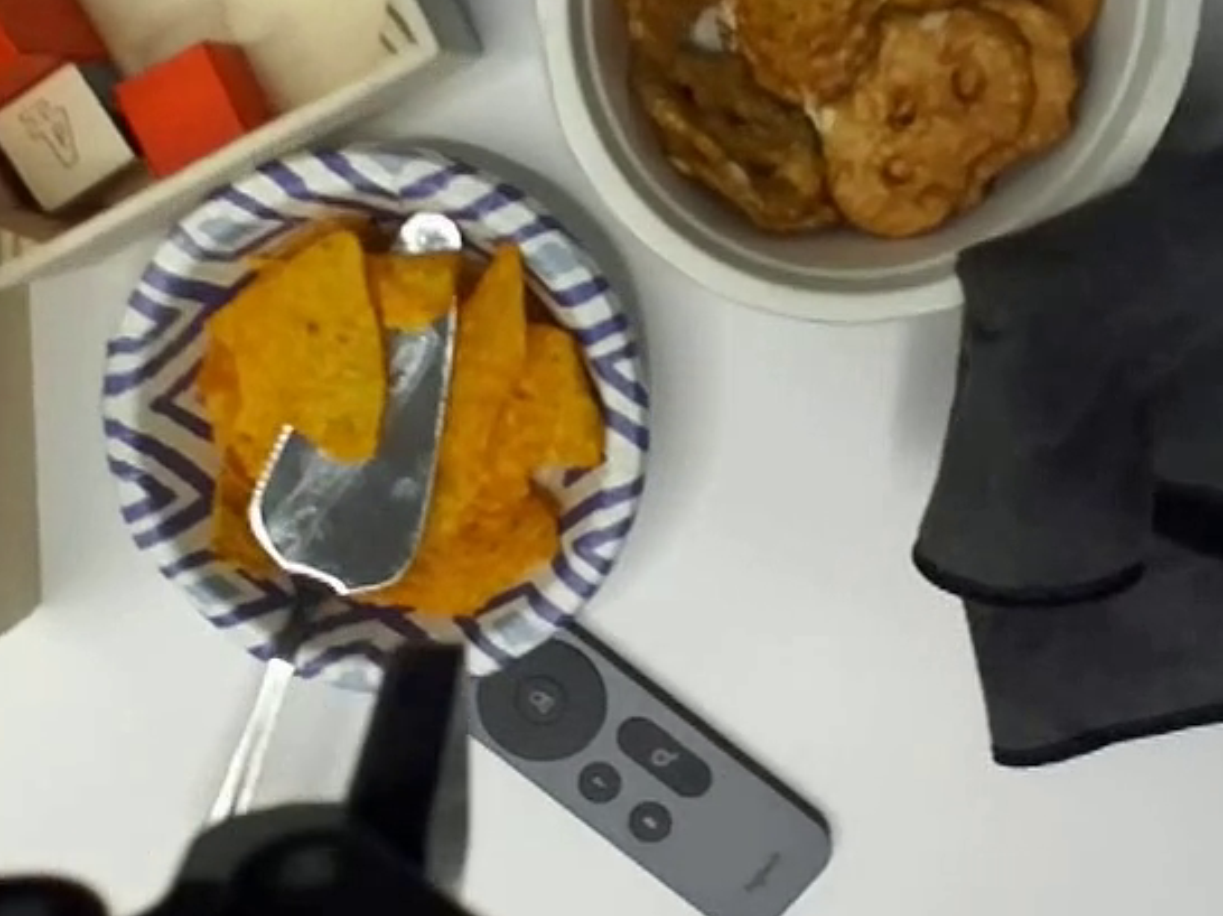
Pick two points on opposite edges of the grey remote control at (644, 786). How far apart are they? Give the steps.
Actual span ≈ 4.7 cm
Opposite edges: (605, 839), (695, 719)
Span in the image = √((695 − 605)² + (839 − 719)²) = 150 px
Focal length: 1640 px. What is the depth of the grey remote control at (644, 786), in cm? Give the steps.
Depth = focal length × actual span / span in the image = 1640 × 4.7 / 150 = 51.4 cm
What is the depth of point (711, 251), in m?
0.40
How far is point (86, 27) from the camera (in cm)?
45.3
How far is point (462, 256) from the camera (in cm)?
44.4
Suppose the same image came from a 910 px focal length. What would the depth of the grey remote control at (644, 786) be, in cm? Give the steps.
Depth = focal length × actual span / span in the image = 910 × 4.7 / 150 = 28.5 cm
